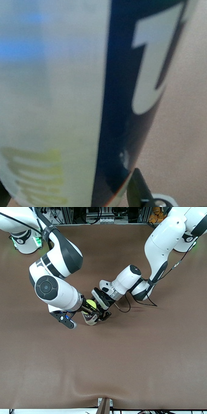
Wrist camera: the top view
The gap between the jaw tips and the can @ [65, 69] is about 13 cm.
